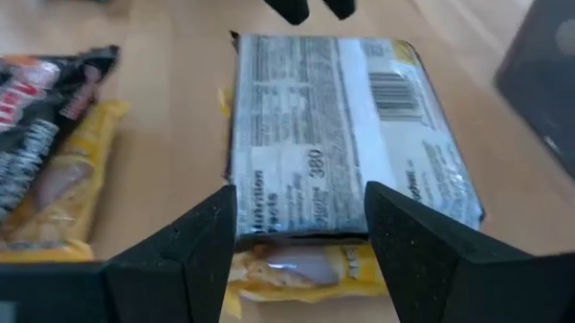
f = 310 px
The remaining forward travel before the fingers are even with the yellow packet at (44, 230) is 3.5 cm.
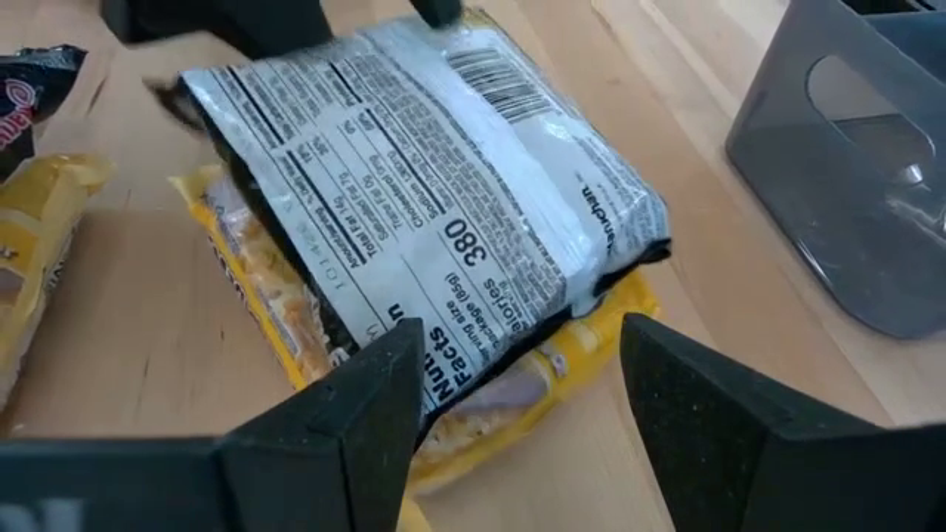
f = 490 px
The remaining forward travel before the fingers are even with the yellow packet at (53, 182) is 6.9 cm.
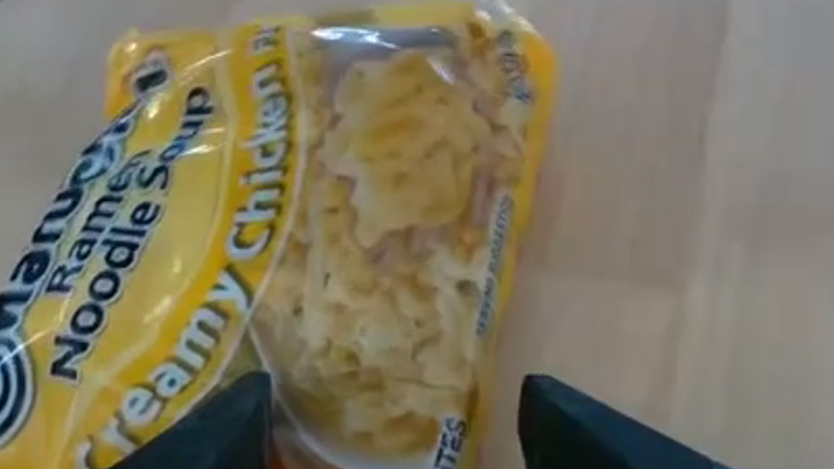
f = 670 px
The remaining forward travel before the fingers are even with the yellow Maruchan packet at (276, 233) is 1.8 cm.
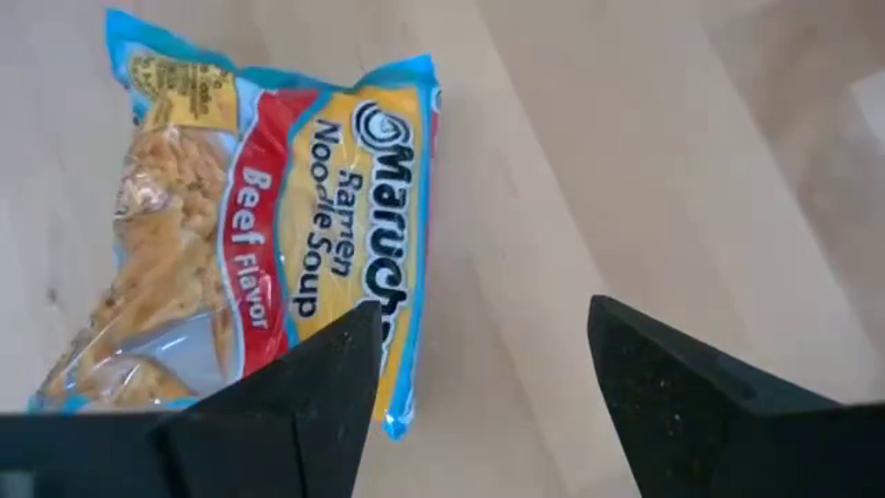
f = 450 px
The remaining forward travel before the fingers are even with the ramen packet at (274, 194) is 4.3 cm.
